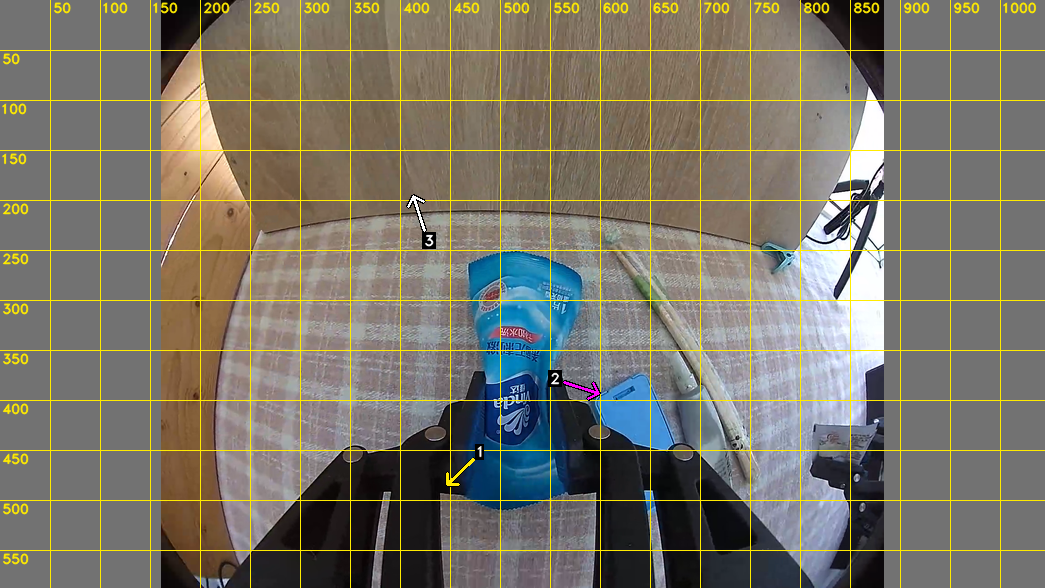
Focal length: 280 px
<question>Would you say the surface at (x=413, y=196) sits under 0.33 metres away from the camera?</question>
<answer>Yep.</answer>
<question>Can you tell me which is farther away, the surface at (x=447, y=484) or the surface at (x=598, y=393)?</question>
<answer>The surface at (x=598, y=393) sits farther back.</answer>
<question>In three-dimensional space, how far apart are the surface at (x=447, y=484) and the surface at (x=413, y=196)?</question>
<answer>Roughly 0.210 metres in a straight line.</answer>
